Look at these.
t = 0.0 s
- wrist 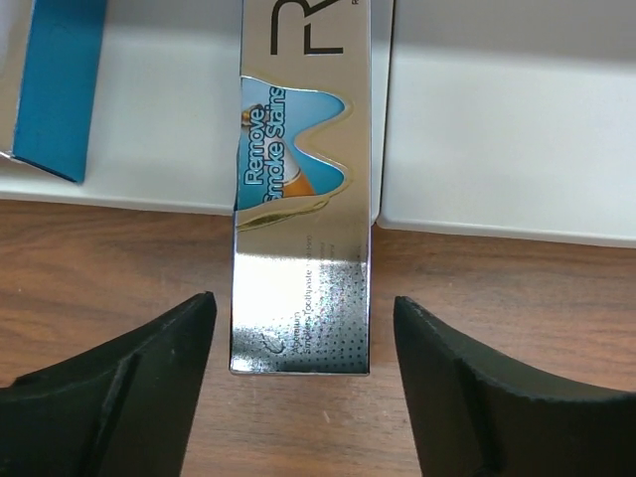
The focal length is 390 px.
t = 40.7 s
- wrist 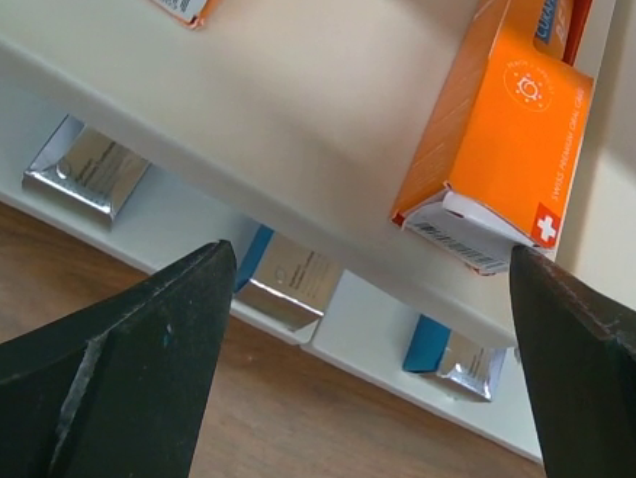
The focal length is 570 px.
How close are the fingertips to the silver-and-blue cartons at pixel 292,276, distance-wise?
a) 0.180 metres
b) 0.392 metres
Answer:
a
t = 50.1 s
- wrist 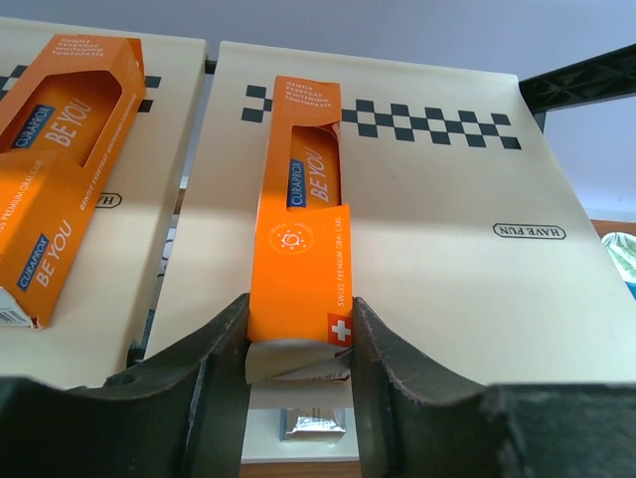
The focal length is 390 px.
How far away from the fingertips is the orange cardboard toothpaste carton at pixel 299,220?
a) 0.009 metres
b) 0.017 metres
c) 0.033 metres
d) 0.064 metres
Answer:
c
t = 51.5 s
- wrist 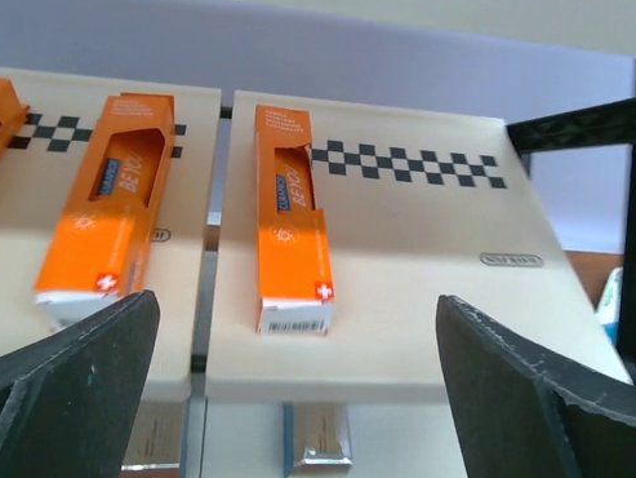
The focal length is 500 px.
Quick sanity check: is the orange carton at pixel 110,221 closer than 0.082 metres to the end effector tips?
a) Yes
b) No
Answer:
b
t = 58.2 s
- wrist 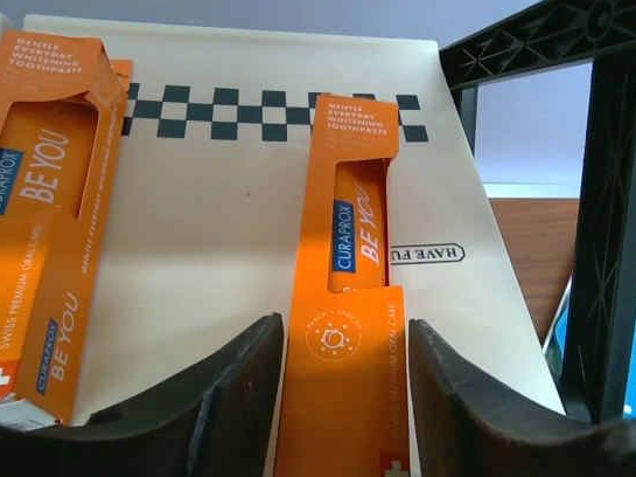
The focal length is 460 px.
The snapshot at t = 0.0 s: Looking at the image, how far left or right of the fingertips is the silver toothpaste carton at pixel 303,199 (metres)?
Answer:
Right by 0.001 metres
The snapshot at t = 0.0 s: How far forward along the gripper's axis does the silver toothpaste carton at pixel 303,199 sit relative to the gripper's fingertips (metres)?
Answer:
0.020 metres
